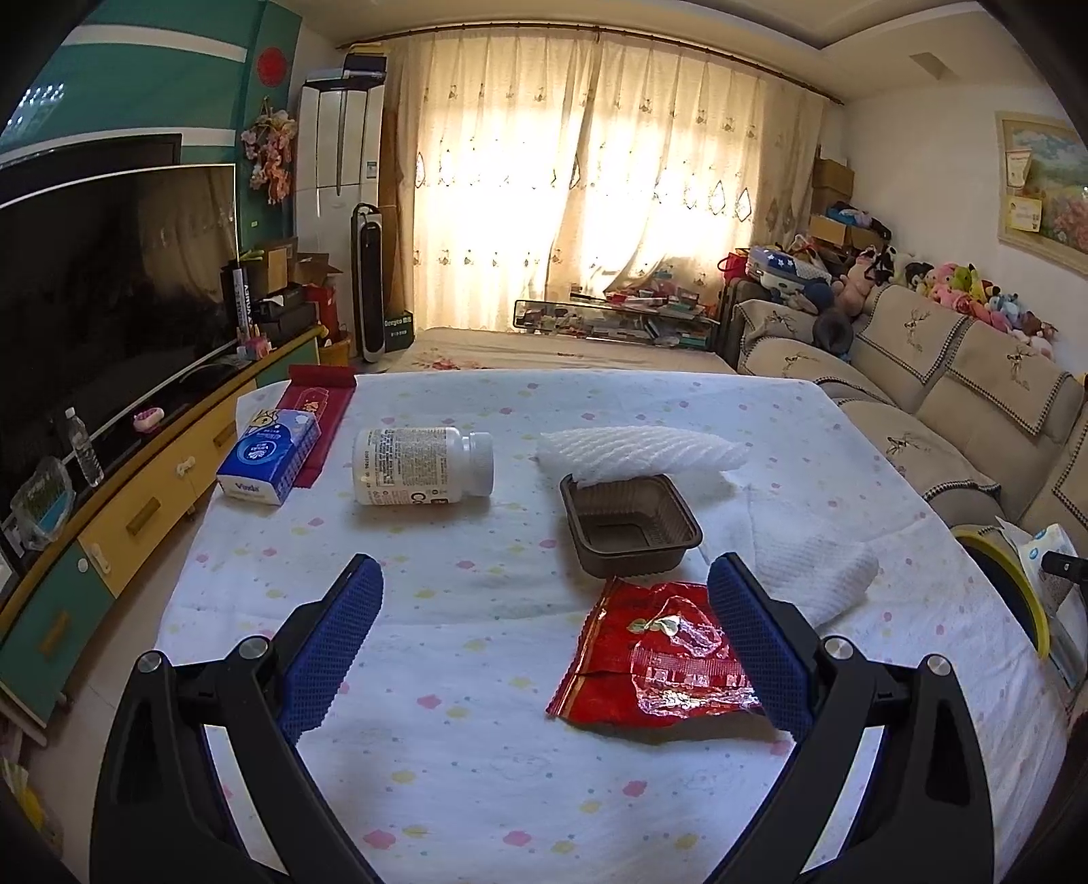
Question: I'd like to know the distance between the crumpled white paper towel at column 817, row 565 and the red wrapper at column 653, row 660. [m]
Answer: ~0.115 meters

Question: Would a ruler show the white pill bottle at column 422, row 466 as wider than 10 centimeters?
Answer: no

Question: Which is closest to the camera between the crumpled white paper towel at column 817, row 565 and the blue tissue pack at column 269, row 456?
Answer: the crumpled white paper towel

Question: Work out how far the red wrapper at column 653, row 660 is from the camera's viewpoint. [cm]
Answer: ~16.0 centimeters

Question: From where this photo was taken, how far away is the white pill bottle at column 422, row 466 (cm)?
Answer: ~23.1 centimeters

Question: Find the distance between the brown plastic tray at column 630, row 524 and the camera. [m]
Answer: ~0.253 meters

